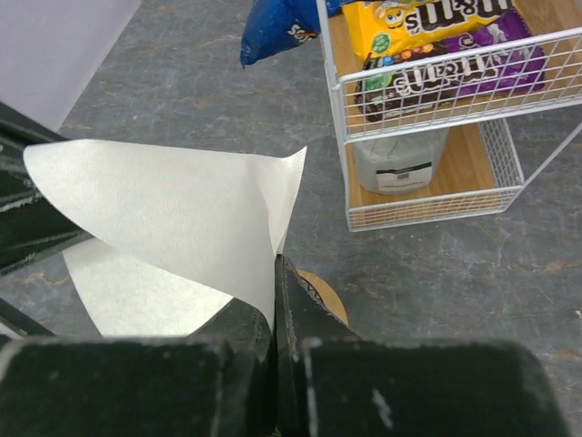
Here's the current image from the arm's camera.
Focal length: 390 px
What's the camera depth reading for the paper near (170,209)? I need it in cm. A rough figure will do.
12
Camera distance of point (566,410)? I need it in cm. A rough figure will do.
43
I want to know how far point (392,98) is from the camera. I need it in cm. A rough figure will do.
29
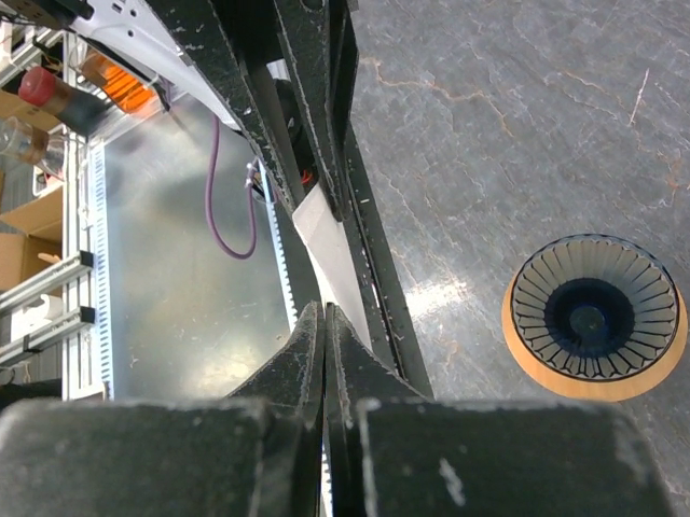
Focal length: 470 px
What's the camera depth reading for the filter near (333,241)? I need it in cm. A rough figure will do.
17
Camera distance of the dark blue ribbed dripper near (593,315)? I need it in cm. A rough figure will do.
36
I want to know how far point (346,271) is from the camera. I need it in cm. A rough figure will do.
17
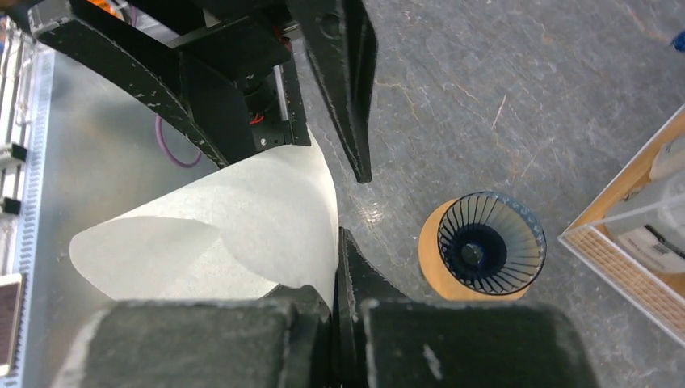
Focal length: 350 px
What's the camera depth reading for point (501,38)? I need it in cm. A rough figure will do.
61
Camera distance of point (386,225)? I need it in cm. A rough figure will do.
53
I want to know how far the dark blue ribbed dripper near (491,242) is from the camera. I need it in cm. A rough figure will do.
37
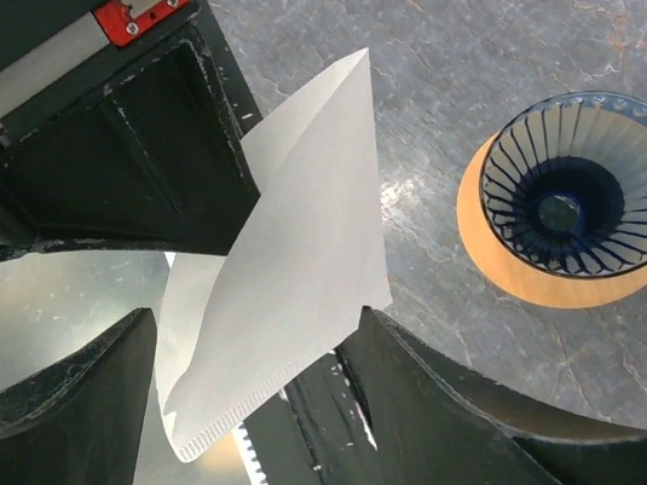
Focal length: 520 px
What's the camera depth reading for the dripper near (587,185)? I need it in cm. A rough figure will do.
33
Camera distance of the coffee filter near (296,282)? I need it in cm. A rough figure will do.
18
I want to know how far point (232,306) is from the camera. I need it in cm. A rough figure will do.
17
